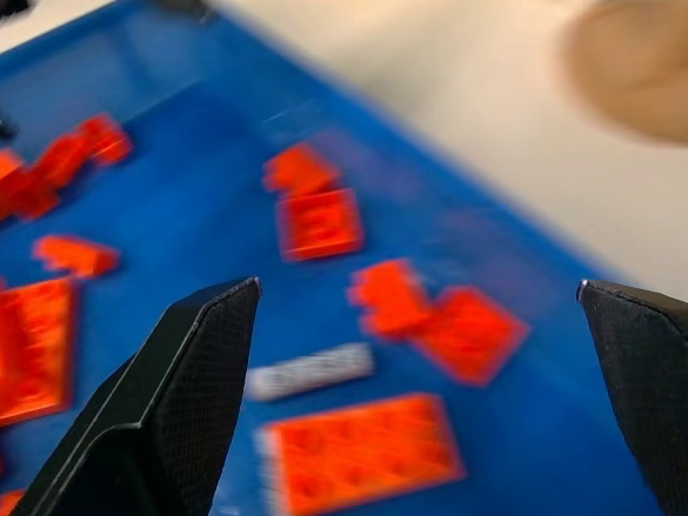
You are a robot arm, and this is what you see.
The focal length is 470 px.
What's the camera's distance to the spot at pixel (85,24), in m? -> approximately 0.251 metres
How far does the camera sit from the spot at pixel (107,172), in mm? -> approximately 261 millimetres
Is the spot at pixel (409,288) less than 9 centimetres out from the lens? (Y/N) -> N
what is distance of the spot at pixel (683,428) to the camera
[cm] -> approximately 6.7 centimetres
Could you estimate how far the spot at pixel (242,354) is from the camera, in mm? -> approximately 92 millimetres
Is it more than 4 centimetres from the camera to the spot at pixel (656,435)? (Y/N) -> Y
